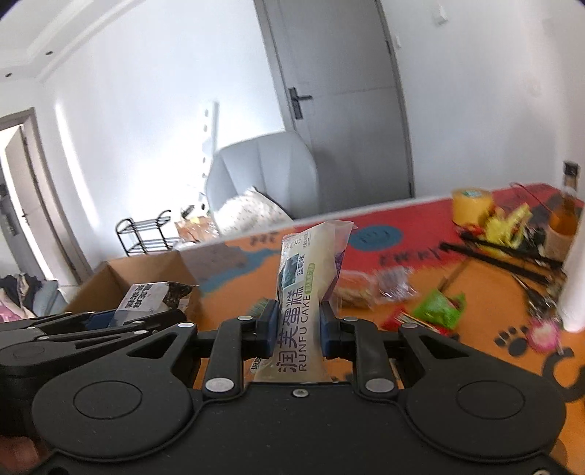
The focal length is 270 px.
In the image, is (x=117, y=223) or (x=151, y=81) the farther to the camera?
(x=117, y=223)

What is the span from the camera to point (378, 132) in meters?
1.83

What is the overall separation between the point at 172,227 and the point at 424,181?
1.92 metres

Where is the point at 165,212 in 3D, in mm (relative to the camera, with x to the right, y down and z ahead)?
(-1073, -225, 1973)

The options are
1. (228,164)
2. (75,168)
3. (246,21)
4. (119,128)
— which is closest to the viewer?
(228,164)

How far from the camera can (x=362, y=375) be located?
0.06 metres

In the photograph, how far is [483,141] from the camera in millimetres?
862

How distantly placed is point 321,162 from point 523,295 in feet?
6.04

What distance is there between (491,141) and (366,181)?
1.24m

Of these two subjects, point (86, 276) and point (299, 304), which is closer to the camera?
point (299, 304)

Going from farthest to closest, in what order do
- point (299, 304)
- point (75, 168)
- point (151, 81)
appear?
point (75, 168)
point (151, 81)
point (299, 304)

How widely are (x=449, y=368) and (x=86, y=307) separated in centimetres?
43.1

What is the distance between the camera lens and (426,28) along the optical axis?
0.95 meters

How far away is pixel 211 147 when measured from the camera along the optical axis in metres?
1.85

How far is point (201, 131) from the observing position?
1819 mm

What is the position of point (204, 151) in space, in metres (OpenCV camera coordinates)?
(-0.699, -0.660, 1.841)

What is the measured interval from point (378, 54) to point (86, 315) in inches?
82.60

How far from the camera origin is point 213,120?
179.9 cm

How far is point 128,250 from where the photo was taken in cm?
220.9

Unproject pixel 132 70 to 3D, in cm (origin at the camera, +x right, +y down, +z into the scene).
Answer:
(-139.3, -142.2, 161.5)

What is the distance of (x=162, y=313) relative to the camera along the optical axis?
0.17 m

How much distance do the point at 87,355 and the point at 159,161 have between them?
2.29 m
